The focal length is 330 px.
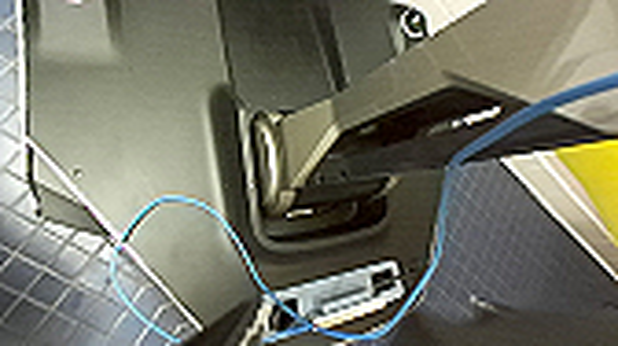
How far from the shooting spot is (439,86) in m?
0.197

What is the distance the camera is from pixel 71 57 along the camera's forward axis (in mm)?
376

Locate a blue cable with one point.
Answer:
[178, 200]

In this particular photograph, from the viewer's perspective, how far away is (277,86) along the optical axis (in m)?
0.520

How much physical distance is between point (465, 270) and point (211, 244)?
884 millimetres

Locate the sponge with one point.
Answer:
[594,178]

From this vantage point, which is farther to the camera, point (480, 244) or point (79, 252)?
point (480, 244)

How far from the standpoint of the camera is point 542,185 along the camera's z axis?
1182 millimetres

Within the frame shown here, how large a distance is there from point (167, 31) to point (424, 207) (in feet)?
1.488

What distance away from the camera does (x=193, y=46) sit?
44.1cm

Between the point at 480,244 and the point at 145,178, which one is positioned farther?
the point at 480,244

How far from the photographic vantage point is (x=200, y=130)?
1.353 ft

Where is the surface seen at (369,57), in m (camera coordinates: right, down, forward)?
(0.112, -0.215, 0.565)

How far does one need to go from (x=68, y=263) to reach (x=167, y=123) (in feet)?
1.272

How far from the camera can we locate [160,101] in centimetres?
40.2

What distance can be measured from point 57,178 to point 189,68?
0.661ft

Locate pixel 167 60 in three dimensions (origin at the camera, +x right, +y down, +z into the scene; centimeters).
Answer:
(-17.6, -15.6, 42.1)

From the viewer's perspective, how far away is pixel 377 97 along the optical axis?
0.241 meters

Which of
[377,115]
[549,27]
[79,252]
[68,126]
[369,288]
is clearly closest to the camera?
[549,27]
